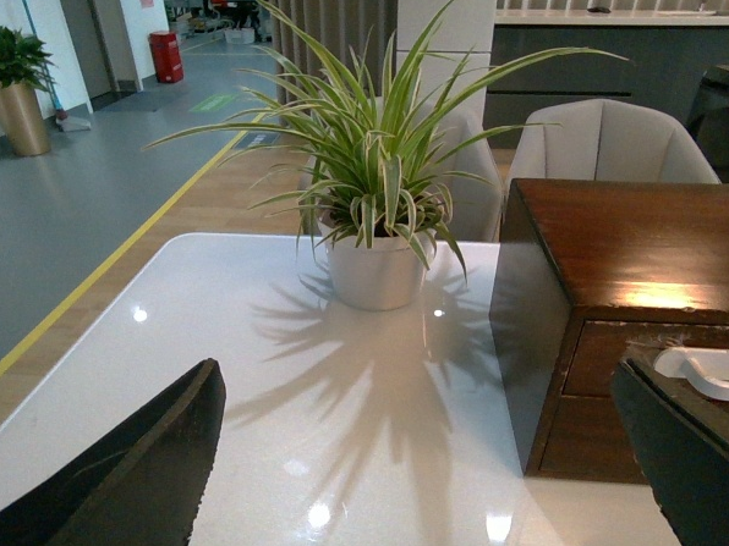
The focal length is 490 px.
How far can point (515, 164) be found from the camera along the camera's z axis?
43.11 inches

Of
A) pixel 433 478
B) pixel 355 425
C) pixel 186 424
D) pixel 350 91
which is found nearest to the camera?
pixel 186 424

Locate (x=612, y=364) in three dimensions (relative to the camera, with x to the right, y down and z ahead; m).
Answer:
(0.194, 0.072, 0.378)

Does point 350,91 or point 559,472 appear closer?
point 559,472

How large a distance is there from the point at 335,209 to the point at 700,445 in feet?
1.954

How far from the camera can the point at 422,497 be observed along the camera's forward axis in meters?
0.455

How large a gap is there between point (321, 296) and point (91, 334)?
323mm

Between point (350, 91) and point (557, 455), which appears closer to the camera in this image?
point (557, 455)

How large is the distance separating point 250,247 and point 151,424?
0.820 metres

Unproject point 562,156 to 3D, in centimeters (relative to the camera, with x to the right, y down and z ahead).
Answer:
(45.7, -26.9, 112.0)

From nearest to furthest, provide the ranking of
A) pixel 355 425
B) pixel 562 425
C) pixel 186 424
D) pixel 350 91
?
pixel 186 424, pixel 562 425, pixel 355 425, pixel 350 91

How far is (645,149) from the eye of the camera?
3.586 ft

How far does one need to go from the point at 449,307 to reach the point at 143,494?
66.8 cm

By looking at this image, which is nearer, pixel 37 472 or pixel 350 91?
pixel 37 472

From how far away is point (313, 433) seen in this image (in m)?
0.523

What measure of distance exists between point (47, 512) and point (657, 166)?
1.275 meters

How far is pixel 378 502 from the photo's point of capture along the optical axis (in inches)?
17.80

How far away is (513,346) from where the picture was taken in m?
0.530

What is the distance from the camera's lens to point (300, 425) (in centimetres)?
53.2

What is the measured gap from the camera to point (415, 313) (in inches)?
27.88

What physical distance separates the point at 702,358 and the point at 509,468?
20.8 cm

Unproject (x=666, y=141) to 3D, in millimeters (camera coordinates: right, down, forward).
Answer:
(676, -296, 1080)

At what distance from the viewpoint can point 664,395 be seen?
0.278 ft
